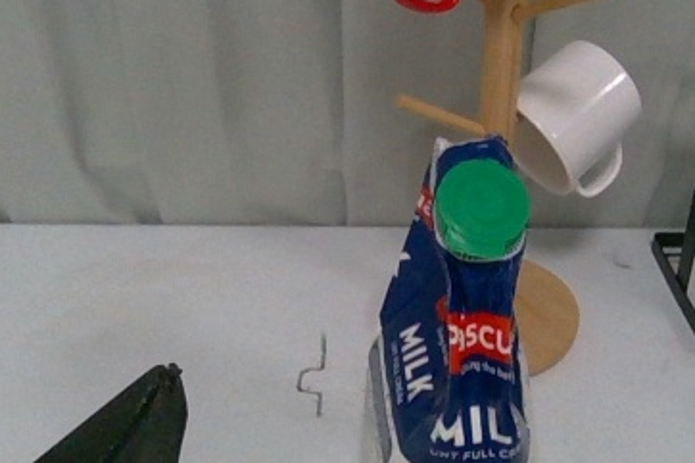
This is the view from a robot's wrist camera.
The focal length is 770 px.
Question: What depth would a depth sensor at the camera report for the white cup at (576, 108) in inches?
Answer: approximately 17.2 in

